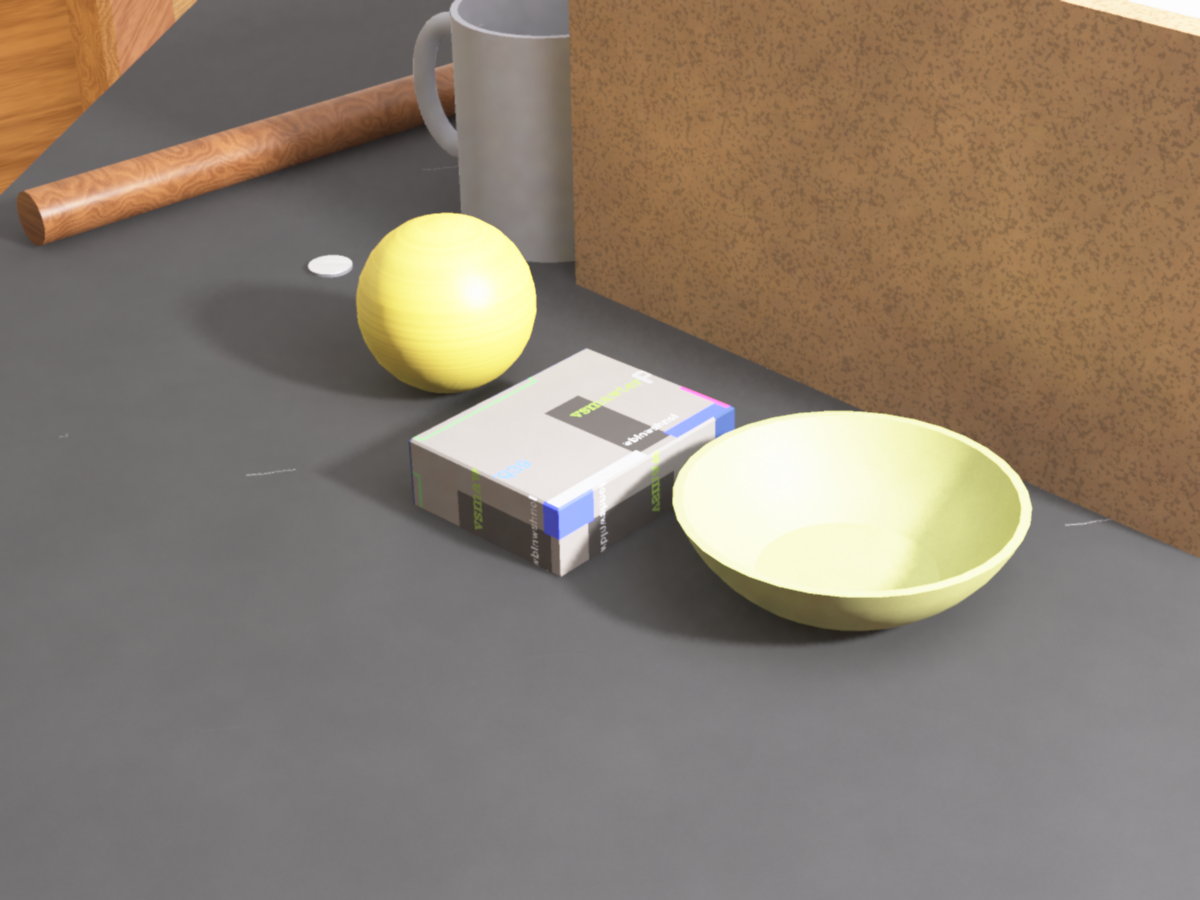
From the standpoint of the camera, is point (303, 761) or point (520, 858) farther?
point (303, 761)

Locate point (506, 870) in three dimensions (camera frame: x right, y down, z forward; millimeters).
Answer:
(-25, 111, 544)

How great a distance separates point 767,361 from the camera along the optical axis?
787 mm

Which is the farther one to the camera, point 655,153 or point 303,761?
point 655,153

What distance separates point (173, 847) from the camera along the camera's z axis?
55.5 cm

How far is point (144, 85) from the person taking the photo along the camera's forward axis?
1076 mm

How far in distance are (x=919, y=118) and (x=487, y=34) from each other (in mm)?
218

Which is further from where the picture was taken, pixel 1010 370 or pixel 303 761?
pixel 1010 370

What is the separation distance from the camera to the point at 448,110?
101.2 centimetres

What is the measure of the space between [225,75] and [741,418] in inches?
17.93

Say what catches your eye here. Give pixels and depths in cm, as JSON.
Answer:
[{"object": "bowl", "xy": [851, 516], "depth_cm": 68.4}, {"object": "box", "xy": [565, 459], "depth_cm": 67.9}]

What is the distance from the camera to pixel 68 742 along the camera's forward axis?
0.59m

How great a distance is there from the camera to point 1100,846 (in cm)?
54.8

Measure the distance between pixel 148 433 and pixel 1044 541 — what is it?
1.060 feet

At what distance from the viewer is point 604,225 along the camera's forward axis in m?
0.83

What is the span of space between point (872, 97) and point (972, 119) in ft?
0.14

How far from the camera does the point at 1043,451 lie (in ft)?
2.30

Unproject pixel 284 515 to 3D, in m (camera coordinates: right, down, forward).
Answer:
(-0.108, 0.022, 0.702)
